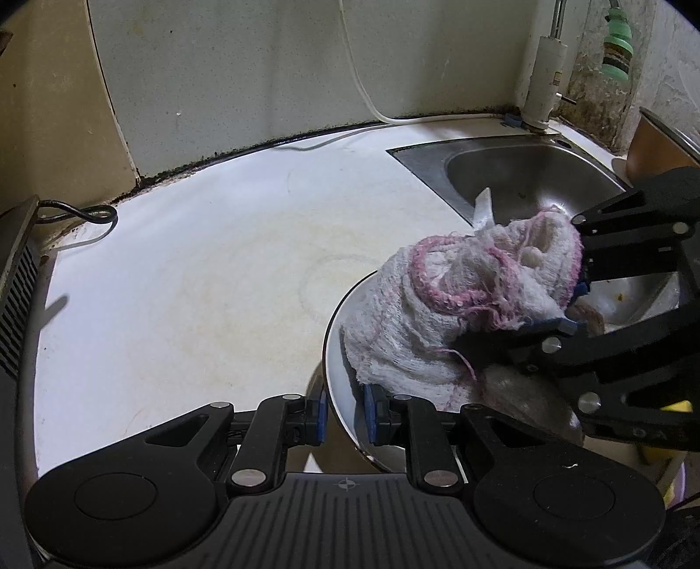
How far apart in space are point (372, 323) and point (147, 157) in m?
0.36

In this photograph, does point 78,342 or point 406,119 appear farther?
point 406,119

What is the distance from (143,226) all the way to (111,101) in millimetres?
157

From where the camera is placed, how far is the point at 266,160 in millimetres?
367

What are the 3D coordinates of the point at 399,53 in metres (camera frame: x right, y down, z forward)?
(0.075, -0.346, 0.349)

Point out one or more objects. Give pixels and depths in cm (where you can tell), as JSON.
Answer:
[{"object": "steel sink", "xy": [525, 175], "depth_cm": 50.1}, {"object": "black cord", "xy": [83, 215]}, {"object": "white cable", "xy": [333, 140]}]

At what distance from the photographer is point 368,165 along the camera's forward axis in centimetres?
36.2

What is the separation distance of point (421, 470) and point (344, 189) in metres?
0.31

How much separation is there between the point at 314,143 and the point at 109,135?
0.871 ft

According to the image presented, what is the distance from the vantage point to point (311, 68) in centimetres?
32.7

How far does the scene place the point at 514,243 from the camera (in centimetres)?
12.9

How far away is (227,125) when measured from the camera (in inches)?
13.50

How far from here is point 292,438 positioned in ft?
0.34

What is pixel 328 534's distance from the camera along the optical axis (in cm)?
4.5

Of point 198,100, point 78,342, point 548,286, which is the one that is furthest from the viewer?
point 198,100

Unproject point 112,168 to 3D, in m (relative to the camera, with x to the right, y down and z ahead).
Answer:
(-0.283, -0.166, 0.297)

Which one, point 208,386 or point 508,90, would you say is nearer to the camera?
point 208,386

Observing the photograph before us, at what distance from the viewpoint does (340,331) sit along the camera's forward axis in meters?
0.15
